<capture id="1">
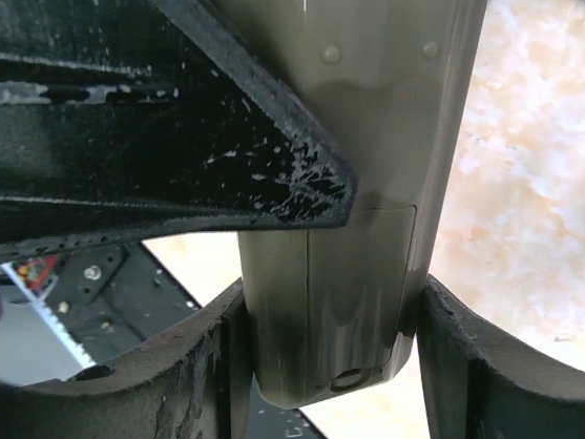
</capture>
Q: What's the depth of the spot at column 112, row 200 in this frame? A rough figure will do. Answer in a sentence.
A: That's 3 in.
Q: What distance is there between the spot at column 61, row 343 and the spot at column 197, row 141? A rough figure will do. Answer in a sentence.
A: They're about 19 in apart.
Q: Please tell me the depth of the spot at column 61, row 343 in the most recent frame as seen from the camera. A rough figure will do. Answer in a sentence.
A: Its depth is about 19 in.
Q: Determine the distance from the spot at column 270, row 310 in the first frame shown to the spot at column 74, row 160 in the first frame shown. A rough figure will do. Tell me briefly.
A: approx 2 in
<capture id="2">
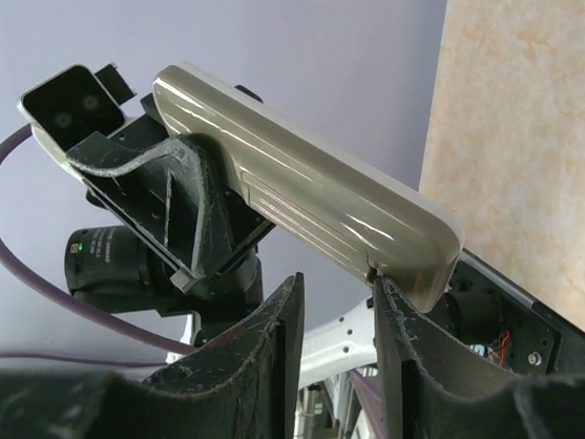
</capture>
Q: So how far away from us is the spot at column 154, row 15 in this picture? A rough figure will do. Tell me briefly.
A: 25 in from the camera.
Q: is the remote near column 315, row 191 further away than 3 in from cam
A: Yes
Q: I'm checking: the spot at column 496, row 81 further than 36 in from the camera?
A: No
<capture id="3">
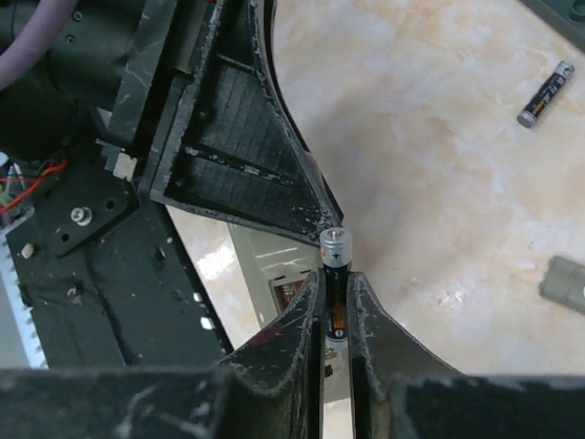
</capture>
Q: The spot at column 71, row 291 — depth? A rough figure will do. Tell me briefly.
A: Around 13 in.
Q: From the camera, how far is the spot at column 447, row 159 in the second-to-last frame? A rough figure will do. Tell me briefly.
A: 25 in, roughly.
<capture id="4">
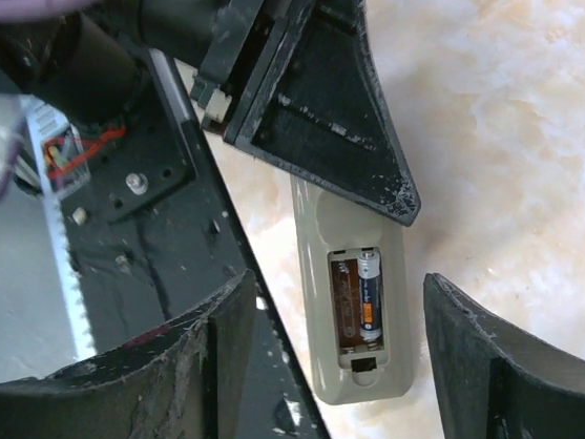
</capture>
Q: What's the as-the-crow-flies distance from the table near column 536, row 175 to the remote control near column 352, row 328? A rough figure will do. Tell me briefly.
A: ~5 in
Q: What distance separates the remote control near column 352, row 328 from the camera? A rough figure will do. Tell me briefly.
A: Depth: 8 in.
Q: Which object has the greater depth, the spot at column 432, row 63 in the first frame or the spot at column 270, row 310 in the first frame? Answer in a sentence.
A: The spot at column 270, row 310 in the first frame is deeper.
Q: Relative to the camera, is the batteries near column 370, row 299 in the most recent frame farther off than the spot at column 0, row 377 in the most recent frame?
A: No
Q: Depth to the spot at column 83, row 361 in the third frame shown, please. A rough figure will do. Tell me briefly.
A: Close to 12 in.
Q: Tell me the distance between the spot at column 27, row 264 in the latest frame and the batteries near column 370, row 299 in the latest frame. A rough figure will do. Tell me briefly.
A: roughly 10 in
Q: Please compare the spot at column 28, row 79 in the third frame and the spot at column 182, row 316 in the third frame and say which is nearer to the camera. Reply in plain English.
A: Should be the spot at column 28, row 79 in the third frame.
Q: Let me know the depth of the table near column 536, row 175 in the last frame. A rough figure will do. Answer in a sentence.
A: The table near column 536, row 175 in the last frame sits about 9 in away.
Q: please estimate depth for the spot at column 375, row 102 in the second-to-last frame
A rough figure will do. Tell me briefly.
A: Estimated at 11 in.
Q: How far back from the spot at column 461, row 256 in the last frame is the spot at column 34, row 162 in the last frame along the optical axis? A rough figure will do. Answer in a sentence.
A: The gap is 6 in.
